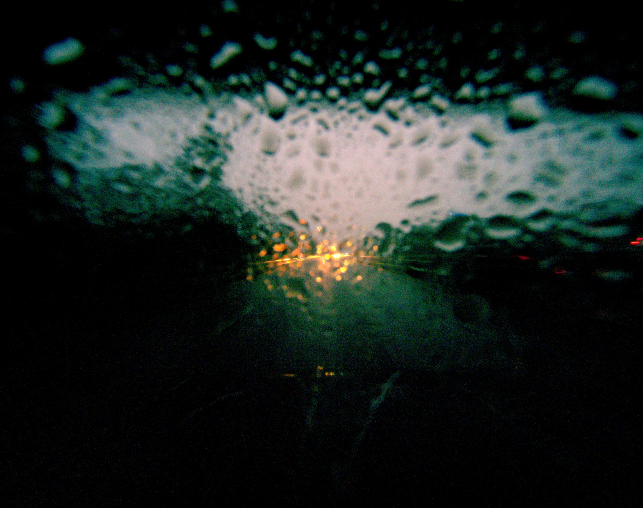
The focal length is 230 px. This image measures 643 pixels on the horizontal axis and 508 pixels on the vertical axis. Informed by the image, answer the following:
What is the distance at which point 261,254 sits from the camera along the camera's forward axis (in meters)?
50.6

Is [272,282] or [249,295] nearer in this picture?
[249,295]

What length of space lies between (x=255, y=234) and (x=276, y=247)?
10.3 metres

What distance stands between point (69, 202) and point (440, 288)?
65.1 meters

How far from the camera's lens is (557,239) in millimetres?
52041

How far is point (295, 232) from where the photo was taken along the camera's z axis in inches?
2969

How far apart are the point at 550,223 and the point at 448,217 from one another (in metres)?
28.0

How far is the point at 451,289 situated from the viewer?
10.1 metres

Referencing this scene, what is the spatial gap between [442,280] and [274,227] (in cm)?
4253

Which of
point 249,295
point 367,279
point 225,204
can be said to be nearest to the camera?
point 249,295

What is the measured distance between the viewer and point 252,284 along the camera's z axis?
14253mm

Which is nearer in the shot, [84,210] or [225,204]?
[225,204]

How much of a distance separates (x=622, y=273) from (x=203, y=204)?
32.8 metres

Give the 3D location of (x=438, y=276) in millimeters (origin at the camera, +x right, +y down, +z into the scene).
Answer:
(6644, 1126, 12997)

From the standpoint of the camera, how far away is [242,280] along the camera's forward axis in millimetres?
16582

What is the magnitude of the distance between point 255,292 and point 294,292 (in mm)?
2114

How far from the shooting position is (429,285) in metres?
10.9

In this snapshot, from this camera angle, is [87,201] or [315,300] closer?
[315,300]

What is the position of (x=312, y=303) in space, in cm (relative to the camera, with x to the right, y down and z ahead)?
(-36, 161, 774)

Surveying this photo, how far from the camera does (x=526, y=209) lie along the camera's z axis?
6583 centimetres

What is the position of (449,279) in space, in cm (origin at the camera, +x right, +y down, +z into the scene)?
(710, 127, 1266)

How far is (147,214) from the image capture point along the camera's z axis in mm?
50322

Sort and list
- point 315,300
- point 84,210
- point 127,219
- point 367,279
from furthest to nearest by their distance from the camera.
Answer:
point 84,210, point 127,219, point 367,279, point 315,300
